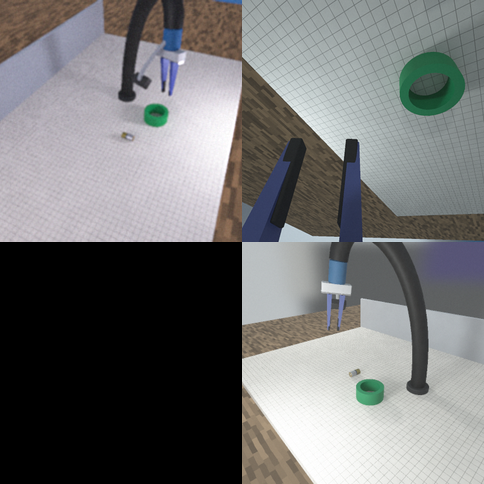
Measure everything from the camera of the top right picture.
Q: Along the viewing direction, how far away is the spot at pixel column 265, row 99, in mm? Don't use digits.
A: One thousand five hundred thirty-six millimetres.
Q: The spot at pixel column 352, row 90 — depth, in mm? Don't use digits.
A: Three hundred seventy-three millimetres.
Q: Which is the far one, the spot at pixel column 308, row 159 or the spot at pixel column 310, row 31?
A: The spot at pixel column 308, row 159.
